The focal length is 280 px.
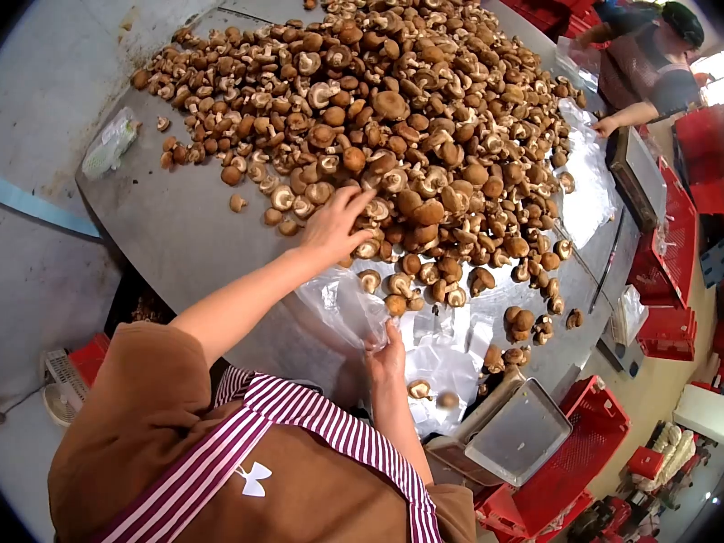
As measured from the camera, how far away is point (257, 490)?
0.531ft

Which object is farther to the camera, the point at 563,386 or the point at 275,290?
the point at 563,386

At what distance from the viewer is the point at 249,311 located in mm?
379

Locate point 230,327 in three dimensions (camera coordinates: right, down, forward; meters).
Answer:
(-0.188, 0.081, 0.360)

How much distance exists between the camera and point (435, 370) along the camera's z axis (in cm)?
60.9

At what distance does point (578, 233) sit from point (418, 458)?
74.0cm

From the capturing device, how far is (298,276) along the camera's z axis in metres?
0.411

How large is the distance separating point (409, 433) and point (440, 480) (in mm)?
433

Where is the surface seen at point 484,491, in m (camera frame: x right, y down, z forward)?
(0.411, 0.742, 0.648)

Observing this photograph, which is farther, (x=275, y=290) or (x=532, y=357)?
(x=532, y=357)

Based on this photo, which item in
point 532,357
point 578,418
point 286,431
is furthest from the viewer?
point 578,418

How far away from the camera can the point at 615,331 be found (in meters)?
1.376

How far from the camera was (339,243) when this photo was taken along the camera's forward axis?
438mm

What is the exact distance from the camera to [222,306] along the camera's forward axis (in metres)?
0.361

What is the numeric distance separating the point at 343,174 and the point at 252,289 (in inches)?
11.80

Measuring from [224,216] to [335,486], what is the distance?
1.860ft

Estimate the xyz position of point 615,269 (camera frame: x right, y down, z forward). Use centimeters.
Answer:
(87.1, -0.5, 65.4)

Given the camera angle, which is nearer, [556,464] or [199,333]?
[199,333]

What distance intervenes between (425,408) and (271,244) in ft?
1.715

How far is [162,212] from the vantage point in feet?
1.829

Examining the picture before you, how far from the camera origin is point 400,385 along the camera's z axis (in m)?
0.472

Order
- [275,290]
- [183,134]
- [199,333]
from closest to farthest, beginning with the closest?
1. [199,333]
2. [275,290]
3. [183,134]

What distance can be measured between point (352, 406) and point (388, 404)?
0.175m
